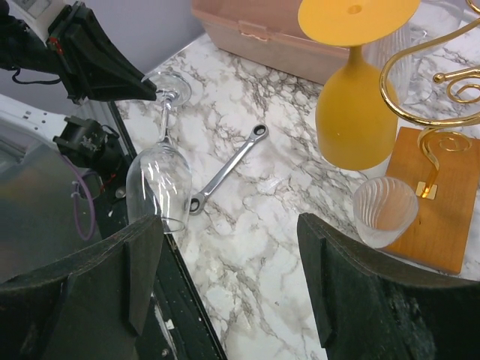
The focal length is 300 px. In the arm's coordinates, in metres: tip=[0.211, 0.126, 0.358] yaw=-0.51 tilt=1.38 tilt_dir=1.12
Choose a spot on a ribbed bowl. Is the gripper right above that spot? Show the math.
Ribbed bowl: pixel (385, 202)
Where the gripper would land: (310, 300)
Error right in the picture ≈ 0.102 m
Error up in the picture ≈ 0.063 m
Picture right, in the arm's axes = (cos(yaw), sin(yaw)) = (cos(-0.51), sin(-0.51)) = (0.873, -0.488)
Picture up, in the arm's axes = (-sin(yaw), cos(yaw)) = (0.488, 0.873)
Move = error right × picture right + error up × picture up = 0.102 × (0.873, -0.488) + 0.063 × (0.488, 0.873) = (0.120, 0.005) m
New position = tip + move = (0.211, 0.126) + (0.120, 0.005) = (0.331, 0.131) m
Length of the move = √(0.120² + 0.005²) = 0.120 m
Lined up (within 0.02 m)? 0.120 ≥ 0.02, so no
